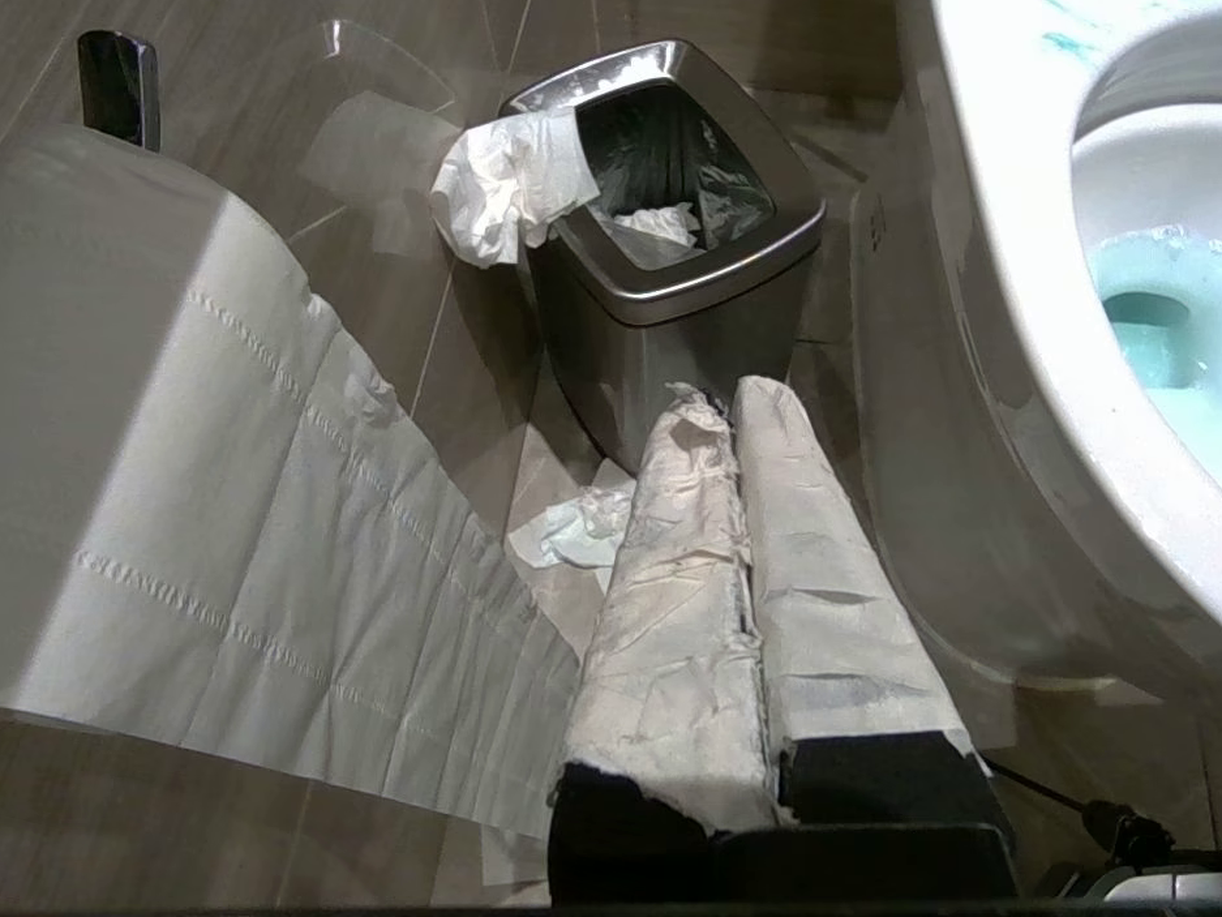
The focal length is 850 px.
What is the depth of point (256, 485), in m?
0.18
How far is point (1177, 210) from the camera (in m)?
0.56
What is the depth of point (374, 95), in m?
0.43
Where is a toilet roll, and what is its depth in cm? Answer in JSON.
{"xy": [155, 547], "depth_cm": 15.0}
